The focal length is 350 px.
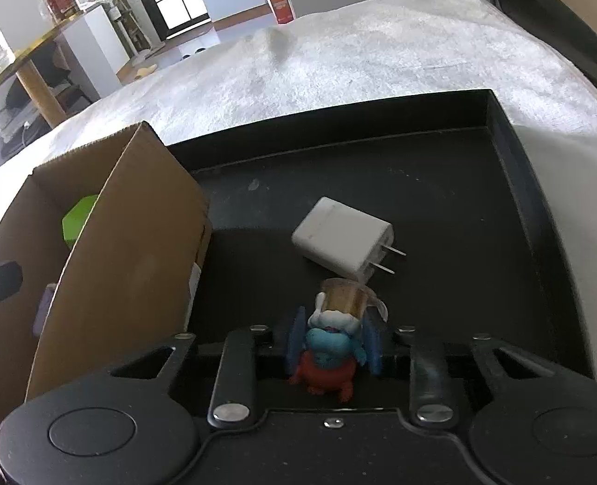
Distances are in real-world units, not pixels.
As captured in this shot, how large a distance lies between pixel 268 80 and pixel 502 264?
353 mm

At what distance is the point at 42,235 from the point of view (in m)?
0.23

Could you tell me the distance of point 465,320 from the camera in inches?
6.05

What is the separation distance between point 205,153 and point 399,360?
0.818ft

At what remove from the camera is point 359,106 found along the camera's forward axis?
232 mm

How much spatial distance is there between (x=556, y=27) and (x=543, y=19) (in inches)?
1.55

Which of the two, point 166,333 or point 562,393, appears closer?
point 562,393

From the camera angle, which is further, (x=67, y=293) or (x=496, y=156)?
(x=496, y=156)

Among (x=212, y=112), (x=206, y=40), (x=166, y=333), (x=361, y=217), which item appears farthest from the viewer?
(x=206, y=40)

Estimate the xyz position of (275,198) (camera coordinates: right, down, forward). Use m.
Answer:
(-0.016, -0.031, 0.246)

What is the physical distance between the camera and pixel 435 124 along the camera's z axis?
0.23 meters

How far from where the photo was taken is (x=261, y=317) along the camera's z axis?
0.636 ft

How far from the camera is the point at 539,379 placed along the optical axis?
0.185 feet

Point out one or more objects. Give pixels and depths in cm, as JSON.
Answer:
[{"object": "white plug charger", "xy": [346, 245], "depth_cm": 18.2}, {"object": "black tray", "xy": [499, 211], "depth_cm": 18.1}]

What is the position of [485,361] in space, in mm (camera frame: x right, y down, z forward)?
(44, 29, 70)

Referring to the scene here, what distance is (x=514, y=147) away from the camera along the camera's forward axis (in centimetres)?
17.3

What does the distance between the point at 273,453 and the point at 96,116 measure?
29.48 inches

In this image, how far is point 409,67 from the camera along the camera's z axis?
0.31 metres
